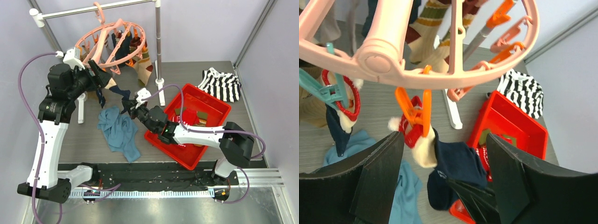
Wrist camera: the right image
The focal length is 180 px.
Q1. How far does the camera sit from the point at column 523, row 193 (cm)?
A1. about 7.7 cm

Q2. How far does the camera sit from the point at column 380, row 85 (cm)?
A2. about 55.3 cm

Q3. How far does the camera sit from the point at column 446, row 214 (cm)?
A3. about 51.2 cm

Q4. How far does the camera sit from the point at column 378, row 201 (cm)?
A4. about 9.3 cm

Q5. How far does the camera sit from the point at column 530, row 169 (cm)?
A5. about 7.1 cm

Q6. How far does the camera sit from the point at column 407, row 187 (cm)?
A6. about 45.9 cm

